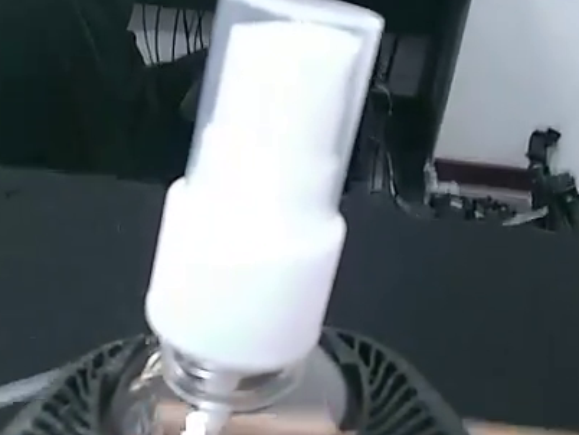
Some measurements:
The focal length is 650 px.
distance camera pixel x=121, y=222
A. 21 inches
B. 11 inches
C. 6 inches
B
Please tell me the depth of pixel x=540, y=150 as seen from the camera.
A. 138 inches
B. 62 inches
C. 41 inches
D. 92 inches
B
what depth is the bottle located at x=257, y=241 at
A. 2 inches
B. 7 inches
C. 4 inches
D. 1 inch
C
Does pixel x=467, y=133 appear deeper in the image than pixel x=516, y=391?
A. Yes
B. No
A
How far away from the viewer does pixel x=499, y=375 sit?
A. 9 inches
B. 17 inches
A
